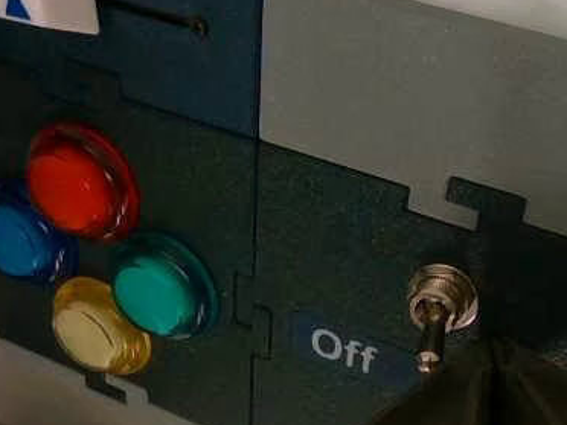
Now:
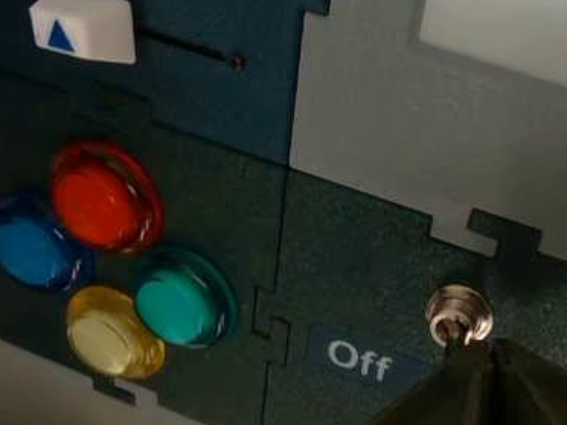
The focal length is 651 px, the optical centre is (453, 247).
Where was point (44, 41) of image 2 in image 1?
[2, 10]
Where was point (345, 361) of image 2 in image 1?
[329, 352]
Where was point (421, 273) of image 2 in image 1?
[400, 252]
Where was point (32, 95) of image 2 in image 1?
[8, 77]
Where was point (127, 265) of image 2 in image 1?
[106, 253]
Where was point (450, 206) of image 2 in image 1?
[427, 175]
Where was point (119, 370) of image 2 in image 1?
[106, 365]
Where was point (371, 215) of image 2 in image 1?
[345, 189]
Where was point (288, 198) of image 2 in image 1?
[261, 174]
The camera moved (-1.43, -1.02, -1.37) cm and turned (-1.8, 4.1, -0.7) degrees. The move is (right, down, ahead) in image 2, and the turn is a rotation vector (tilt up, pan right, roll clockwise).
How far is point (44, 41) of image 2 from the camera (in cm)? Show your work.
Same point in image 1: (2, 10)
Lens distortion: too large to triangulate
Estimated depth ≈ 13.9 cm
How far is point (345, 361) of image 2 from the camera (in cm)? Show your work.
Same point in image 1: (329, 352)
Lens distortion: small
With the camera's turn undone = (329, 352) rotated by (1.8, -4.1, 0.7) degrees = (279, 331)
Parallax in x = 279 − 345 = -66 px
Pixels from centre = 279 − 453 = -174 px
Depth = (focal length × move right − pixels from centre × move ahead) / parallax = (651 × (-1.43) − (-174) × (-1.37)) / (-66) = (-930.93 − 238.38) / (-66) = -1169.31 / (-66) = 17.7 cm
